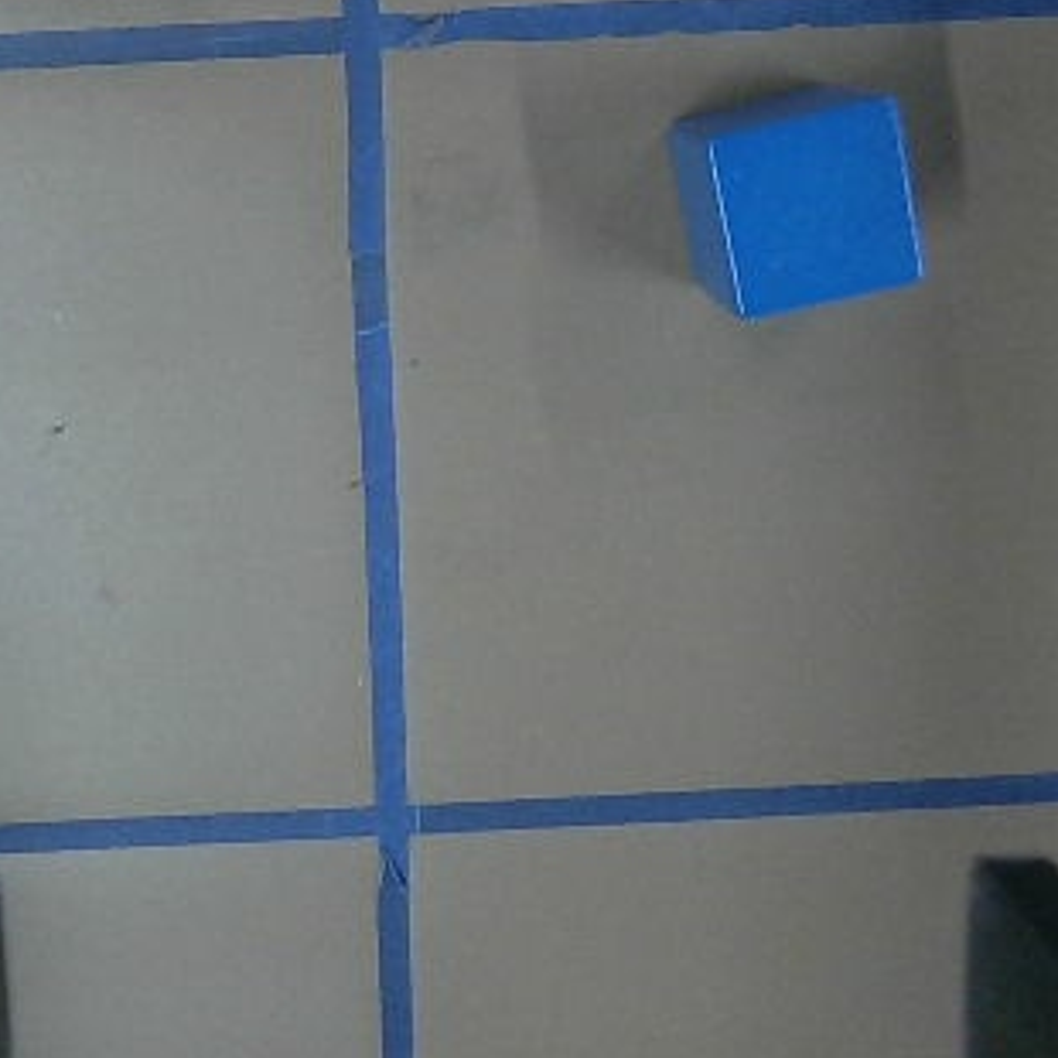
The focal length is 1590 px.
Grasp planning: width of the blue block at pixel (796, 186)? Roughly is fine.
about 2 in

